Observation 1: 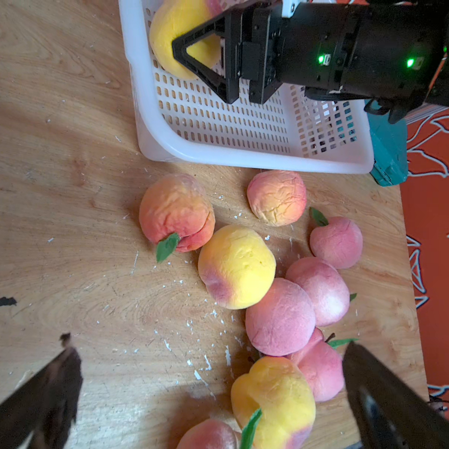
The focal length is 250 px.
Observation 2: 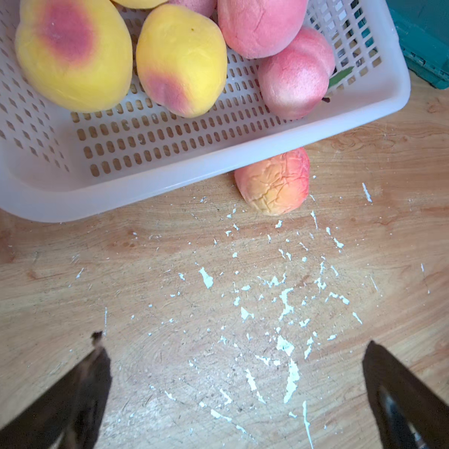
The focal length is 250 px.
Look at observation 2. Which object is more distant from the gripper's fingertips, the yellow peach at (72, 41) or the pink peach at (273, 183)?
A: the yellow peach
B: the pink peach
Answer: A
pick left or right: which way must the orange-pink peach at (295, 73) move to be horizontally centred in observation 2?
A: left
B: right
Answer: A
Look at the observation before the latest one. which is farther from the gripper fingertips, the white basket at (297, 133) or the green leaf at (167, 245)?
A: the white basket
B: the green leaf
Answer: A
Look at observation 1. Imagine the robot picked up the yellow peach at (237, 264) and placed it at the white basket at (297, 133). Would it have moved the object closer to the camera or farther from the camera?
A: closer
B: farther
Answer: B
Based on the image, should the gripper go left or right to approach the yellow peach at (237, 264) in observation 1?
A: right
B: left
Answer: A
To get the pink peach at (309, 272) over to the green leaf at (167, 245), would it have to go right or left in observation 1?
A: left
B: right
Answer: A
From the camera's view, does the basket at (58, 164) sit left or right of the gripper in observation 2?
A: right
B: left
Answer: B
